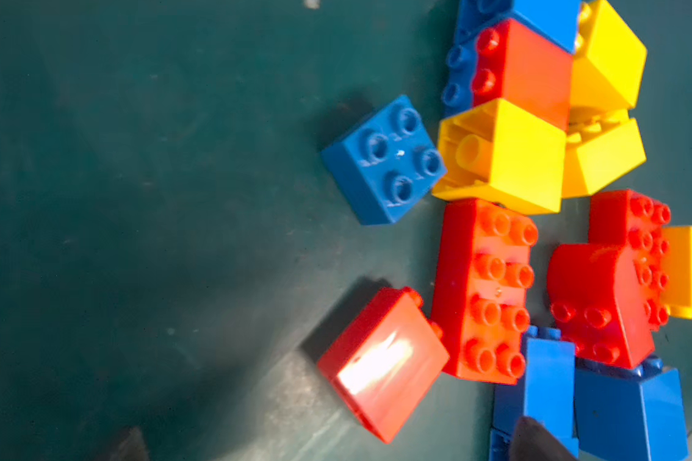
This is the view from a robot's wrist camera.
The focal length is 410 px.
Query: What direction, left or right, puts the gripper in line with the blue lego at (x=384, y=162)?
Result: right
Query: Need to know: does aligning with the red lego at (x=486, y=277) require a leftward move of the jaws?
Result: no
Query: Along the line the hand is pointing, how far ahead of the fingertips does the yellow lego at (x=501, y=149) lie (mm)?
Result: about 78 millimetres
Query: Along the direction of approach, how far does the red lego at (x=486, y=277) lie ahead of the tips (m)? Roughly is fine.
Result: about 0.06 metres
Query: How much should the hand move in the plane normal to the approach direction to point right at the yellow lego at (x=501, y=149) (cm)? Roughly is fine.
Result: 7 centimetres to the right; 3 centimetres up
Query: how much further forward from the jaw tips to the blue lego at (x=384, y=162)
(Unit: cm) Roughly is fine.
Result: about 7 centimetres
